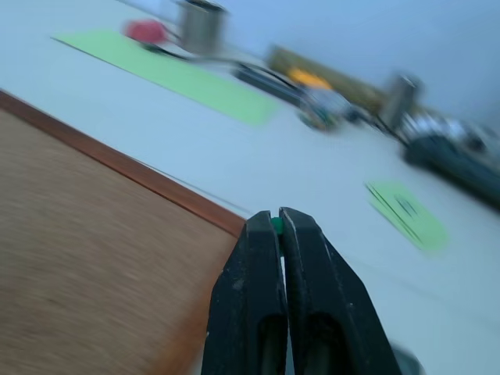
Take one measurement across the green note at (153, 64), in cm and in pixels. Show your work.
Actual size ≈ 29.4 cm
Endpoints: (77, 33), (271, 114)
Size in the image = √((271 - 77)² + (114 - 33)²) = 210 px
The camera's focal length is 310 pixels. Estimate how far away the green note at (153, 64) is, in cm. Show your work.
Distance from the camera = focal length × actual size / size in the image = 310 × 29.4 / 210 = 43.4 cm
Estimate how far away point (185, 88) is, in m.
0.387
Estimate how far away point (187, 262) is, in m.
0.181
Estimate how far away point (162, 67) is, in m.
0.418
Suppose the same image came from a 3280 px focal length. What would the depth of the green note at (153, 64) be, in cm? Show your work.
Distance from the camera = focal length × actual size / size in the image = 3280 × 29.4 / 210 = 459.2 cm
